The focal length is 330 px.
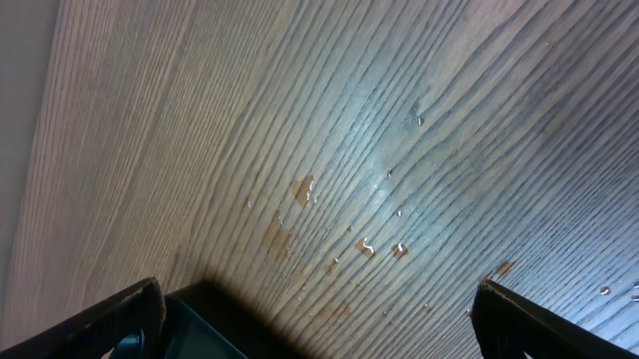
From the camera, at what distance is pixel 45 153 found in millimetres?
401

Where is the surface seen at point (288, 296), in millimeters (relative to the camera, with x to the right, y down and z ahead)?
(-26, 107, 291)

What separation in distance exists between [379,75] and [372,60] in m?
0.01

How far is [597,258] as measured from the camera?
0.19m

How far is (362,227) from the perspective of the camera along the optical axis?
0.820 feet

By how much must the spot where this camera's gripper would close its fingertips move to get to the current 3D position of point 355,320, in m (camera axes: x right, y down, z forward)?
(0.033, 0.083, 0.172)

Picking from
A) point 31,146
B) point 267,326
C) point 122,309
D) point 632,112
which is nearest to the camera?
point 122,309

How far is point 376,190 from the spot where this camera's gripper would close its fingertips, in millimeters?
155

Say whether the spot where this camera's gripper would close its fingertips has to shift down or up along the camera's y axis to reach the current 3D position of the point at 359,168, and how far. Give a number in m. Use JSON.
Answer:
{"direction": "up", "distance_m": 0.042}

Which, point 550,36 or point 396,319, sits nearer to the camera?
point 550,36

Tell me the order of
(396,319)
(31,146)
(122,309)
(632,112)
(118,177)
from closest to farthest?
(122,309) → (632,112) → (396,319) → (118,177) → (31,146)

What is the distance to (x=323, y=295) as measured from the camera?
0.28 m

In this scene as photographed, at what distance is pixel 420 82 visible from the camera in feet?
0.70

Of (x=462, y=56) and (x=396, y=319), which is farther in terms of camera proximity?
(x=396, y=319)

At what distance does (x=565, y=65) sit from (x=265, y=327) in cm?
30.9

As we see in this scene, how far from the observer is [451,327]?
0.776 ft

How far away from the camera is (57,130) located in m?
0.38

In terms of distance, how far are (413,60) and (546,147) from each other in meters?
0.10

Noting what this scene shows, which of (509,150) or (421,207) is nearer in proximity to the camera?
(509,150)

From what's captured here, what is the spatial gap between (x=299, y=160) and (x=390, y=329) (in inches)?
6.05

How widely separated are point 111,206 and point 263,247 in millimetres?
204

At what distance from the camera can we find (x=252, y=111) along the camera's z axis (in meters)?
0.27

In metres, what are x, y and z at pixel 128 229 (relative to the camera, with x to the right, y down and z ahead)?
(-0.212, 0.058, 0.363)

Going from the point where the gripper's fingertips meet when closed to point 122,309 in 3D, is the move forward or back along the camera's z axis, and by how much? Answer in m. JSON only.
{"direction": "back", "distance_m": 0.019}

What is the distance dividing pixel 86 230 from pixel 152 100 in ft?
0.67

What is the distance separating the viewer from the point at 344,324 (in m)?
0.27

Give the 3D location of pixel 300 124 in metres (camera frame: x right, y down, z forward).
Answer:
(-0.013, -0.043, 0.256)
